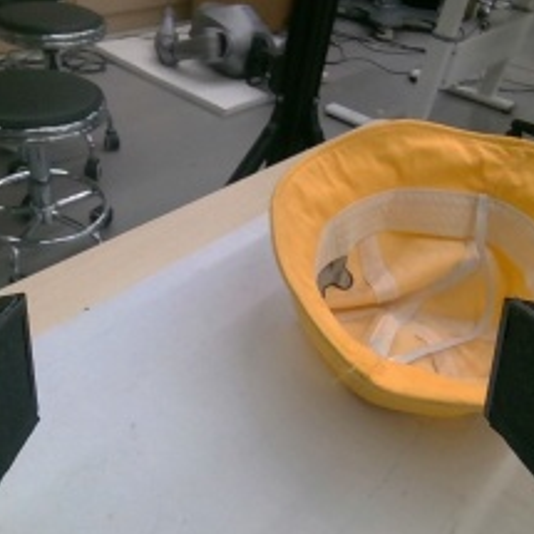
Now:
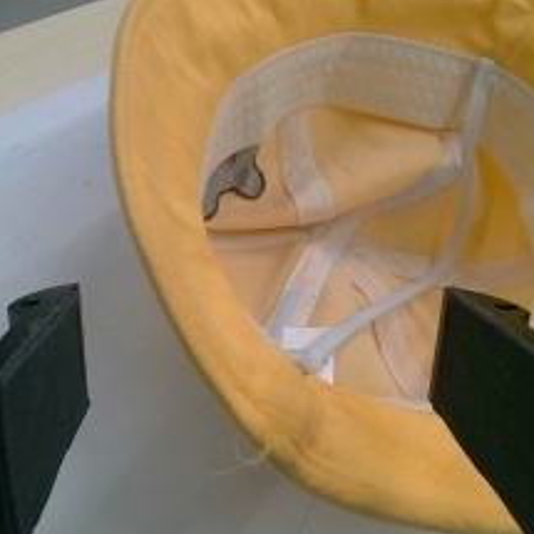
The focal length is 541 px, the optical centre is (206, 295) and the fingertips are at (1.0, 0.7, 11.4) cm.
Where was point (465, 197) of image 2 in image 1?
[488, 279]
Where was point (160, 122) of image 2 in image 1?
[293, 241]
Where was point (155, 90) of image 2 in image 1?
[289, 226]
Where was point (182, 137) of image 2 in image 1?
[304, 249]
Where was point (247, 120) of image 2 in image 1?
[337, 241]
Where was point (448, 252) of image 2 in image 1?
[484, 317]
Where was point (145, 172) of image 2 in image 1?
[290, 262]
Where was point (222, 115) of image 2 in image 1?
[323, 239]
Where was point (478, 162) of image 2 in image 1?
[493, 256]
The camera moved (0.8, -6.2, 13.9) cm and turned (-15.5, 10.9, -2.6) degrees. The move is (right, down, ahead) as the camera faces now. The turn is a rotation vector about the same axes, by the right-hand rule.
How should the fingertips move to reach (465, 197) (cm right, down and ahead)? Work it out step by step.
Match in image 1: (488, 279)
Lens distortion: small
With the camera's turn undone = (488, 279) rotated by (15.5, -10.9, 2.6) degrees = (379, 145)
Disparity in x = 379 - 465 = -86 px
Pixels from centre = 379 - 206 = 173 px
Depth = (focal length * move right - pixels from centre * move ahead) / disparity = (541 * 0.8 - 173 * 13.9) / (-86) = (432.8 - 2404.7) / (-86) = -1971.9 / (-86) = 22.9 cm
Right of the camera = (x - centre x) * depth / focal length = (465 - 206) * 22.9 / 541 = 11.0 cm
Down from the camera = (y - centre y) * depth / focal length = (197 - 295) * 22.9 / 541 = -4.1 cm
Offset = (right, down, depth) - fingertips = (11.0, -4.1, 22.9) - (1.0, 0.7, 11.4) = (10.0, -4.8, 11.5) cm
Between the fingers? no
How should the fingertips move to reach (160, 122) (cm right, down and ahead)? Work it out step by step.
Match in image 1: (293, 241)
Lens distortion: small
With the camera's turn undone = (293, 241) rotated by (15.5, -10.9, 2.6) degrees = (197, 89)
Disparity in x = 197 - 160 = 37 px
Pixels from centre = 197 - 206 = -9 px
Depth = (focal length * move right - pixels from centre * move ahead) / disparity = (541 * 0.8 - (-9) * 13.9) / 37 = (432.8 - (-125.1)) / 37 = 557.9 / 37 = 15.1 cm
Right of the camera = (x - centre x) * depth / focal length = (160 - 206) * 15.1 / 541 = -1.3 cm
Down from the camera = (y - centre y) * depth / focal length = (122 - 295) * 15.1 / 541 = -4.8 cm
Offset = (right, down, depth) - fingertips = (-1.3, -4.8, 15.1) - (1.0, 0.7, 11.4) = (-2.3, -5.5, 3.7) cm
Between the fingers? no
